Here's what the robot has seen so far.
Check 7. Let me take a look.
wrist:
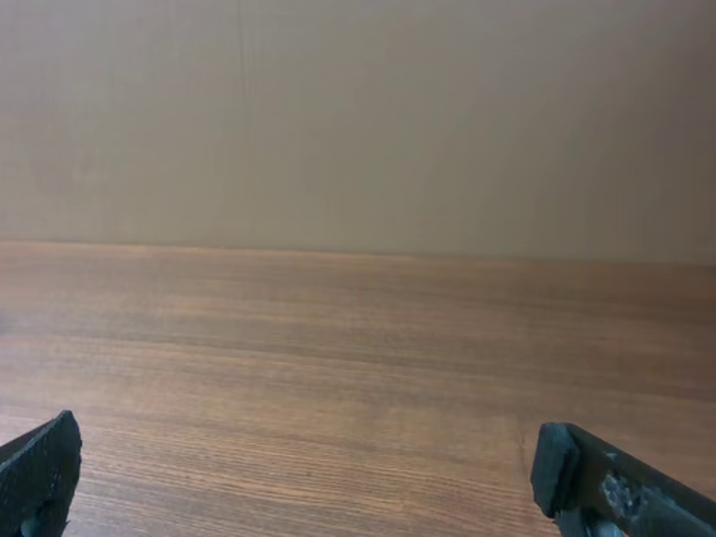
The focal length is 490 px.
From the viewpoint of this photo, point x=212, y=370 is 16.4 inches away.
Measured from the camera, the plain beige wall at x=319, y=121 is 23.1 inches away.
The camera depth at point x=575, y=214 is 23.9 inches.
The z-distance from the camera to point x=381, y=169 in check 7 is 23.8 inches.
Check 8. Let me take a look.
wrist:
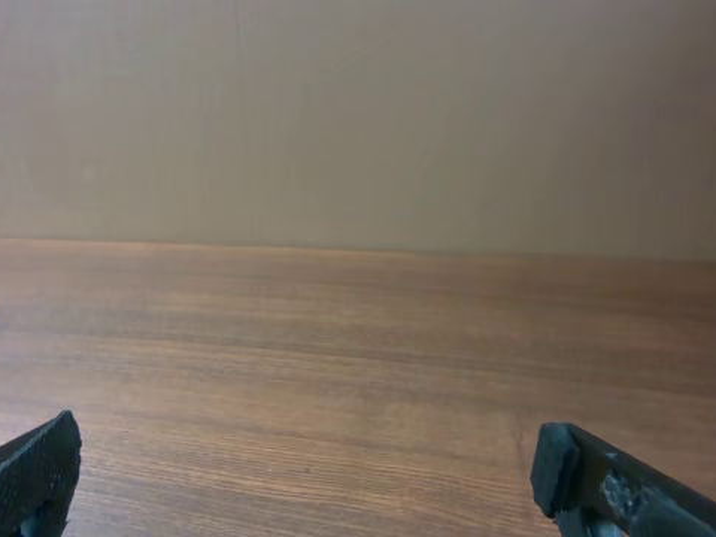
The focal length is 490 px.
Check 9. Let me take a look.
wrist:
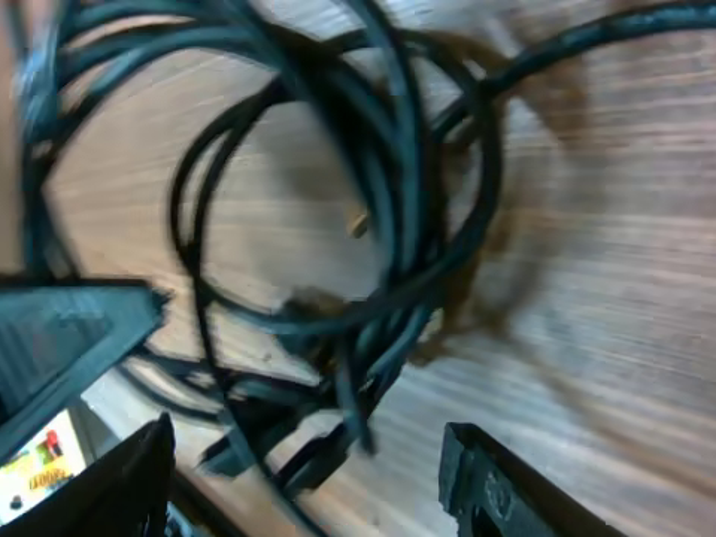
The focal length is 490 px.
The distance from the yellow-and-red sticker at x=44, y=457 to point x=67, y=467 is 4.0 inches.
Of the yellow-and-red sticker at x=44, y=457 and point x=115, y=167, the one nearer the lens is point x=115, y=167.
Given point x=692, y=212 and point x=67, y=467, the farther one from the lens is point x=67, y=467.
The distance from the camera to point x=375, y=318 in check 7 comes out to 19.7 inches.
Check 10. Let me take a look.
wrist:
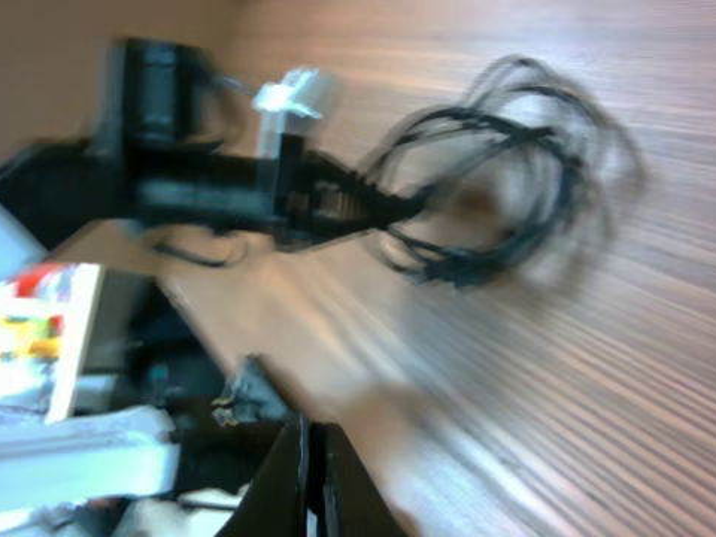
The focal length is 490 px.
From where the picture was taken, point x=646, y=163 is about 12.2 inches away.
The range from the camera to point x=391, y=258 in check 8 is 24.4 inches.
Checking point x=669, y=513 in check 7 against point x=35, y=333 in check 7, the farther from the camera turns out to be point x=35, y=333 in check 7.
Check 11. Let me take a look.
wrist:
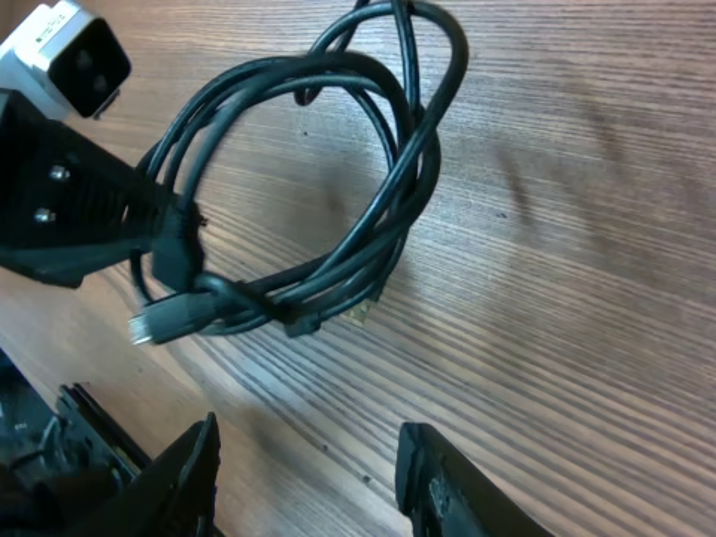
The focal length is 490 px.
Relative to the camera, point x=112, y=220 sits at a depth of 8.0 inches.
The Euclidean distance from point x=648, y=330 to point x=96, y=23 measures 11.4 inches.
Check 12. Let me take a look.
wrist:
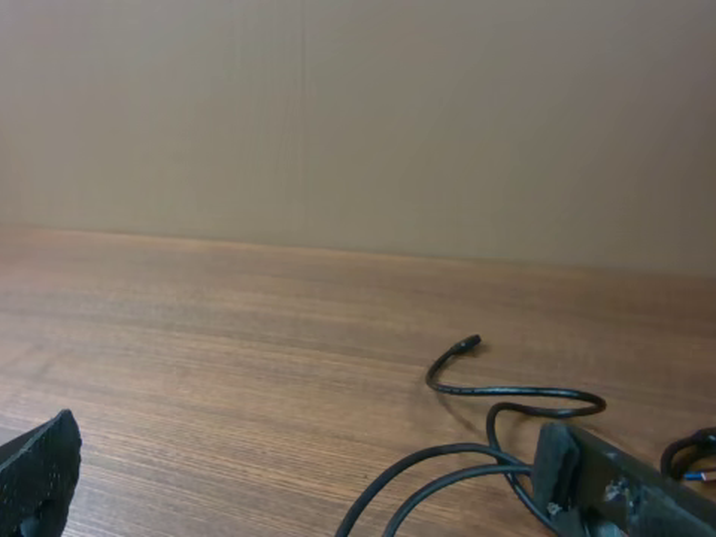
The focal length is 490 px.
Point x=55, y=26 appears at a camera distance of 23.7 inches.
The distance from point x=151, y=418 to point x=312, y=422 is 4.9 inches.
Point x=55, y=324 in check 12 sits 18.9 inches from the camera.
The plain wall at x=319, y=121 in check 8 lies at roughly 23.0 inches from the camera.
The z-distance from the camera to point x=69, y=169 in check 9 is 16.6 inches.
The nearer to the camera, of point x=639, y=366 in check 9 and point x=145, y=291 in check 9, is point x=639, y=366 in check 9.
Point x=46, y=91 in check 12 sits 25.4 inches from the camera.
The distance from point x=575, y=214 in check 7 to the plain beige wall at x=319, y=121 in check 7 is 12.9 inches.
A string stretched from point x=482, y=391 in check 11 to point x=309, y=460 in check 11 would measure 5.1 inches.
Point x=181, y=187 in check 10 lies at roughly 12.6 inches from the camera.
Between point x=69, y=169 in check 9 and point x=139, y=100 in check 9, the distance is 7.7 inches.
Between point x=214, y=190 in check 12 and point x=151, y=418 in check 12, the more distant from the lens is point x=214, y=190 in check 12.
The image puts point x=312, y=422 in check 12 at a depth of 14.3 inches.
